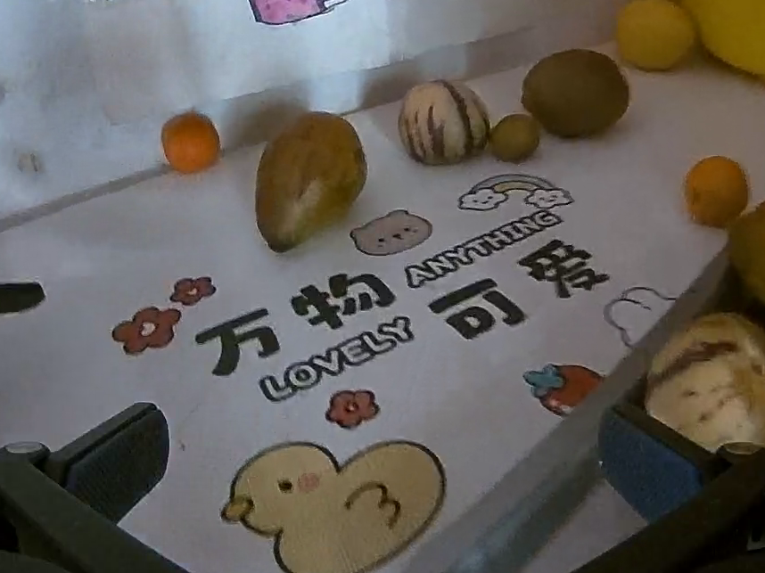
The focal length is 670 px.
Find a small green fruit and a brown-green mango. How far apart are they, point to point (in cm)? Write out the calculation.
Small green fruit: pixel (514, 136), depth ≈ 37.0 cm
Brown-green mango: pixel (308, 178), depth ≈ 31.0 cm
Gap in the image plane ≈ 11.4 cm
Depth gap = 37.0 - 31.0 = 6.0 cm
Straight-line distance = √(gap in the image plane² + depth gap²) = √(11.4² + 6.0²) = 12.9 cm
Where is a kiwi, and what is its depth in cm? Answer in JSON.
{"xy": [576, 94], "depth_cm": 37.5}
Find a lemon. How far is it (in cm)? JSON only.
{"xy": [654, 33], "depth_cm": 45.3}
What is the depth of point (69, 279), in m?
0.323
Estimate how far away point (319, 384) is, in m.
0.253
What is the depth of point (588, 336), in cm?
25.8
